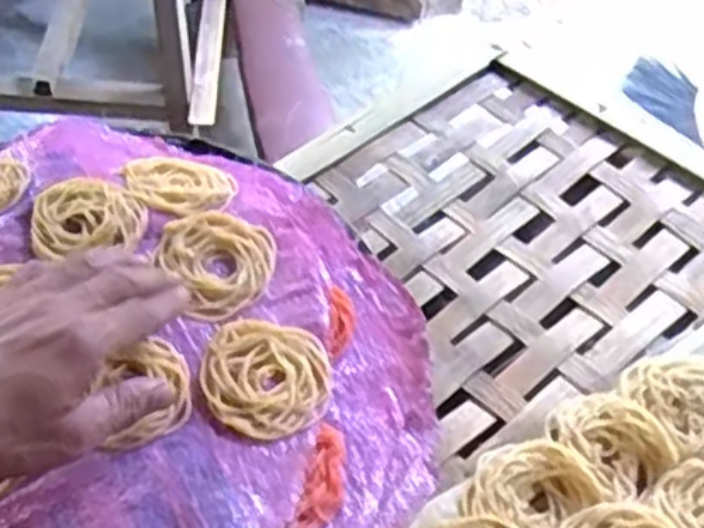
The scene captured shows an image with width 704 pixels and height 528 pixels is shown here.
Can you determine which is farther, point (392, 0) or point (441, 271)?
point (392, 0)

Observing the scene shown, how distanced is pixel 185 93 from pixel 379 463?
92.2 centimetres

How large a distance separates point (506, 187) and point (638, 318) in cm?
13.0

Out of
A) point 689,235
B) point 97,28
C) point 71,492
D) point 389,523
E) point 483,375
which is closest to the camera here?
point 71,492

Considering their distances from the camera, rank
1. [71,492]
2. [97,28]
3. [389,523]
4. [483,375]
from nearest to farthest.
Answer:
[71,492] < [389,523] < [483,375] < [97,28]

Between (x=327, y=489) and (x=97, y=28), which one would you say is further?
(x=97, y=28)

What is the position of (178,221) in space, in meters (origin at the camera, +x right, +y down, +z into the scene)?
(-0.103, -0.025, 0.542)

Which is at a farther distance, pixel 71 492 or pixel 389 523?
pixel 389 523

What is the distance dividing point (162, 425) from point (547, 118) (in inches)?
16.17

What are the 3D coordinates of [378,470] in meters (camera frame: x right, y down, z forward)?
(0.013, 0.108, 0.496)

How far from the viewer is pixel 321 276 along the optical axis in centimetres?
53.6

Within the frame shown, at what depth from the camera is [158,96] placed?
54.76 inches

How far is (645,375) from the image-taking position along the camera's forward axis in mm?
548

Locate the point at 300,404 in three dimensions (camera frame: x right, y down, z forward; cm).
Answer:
(-2.7, 7.2, 48.1)

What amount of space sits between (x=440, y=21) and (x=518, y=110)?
1.225 m

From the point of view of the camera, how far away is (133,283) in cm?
46.1

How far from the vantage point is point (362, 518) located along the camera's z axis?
0.475m

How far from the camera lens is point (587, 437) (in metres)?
0.520

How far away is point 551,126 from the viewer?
728 millimetres

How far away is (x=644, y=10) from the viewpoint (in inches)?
80.60

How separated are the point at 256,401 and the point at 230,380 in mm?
18

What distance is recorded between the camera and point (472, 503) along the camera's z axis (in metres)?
0.492

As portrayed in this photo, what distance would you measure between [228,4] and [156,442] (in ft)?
4.270
